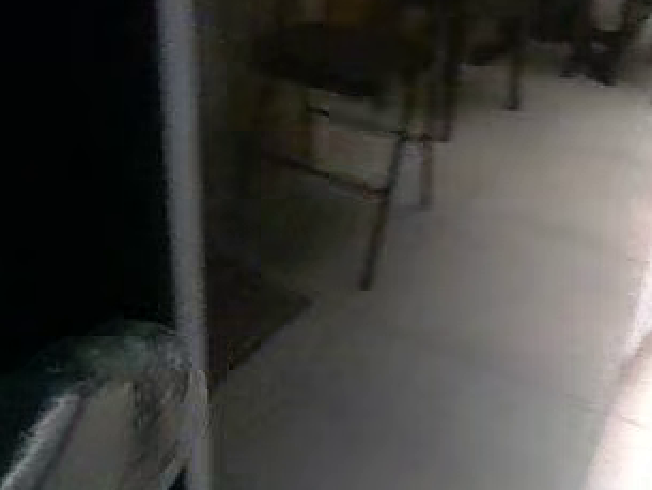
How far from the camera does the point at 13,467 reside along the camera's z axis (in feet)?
0.219

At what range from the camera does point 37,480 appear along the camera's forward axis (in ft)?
0.221

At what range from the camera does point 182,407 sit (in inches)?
3.97

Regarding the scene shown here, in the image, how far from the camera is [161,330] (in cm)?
10.0

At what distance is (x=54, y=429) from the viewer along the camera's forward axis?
0.232 ft
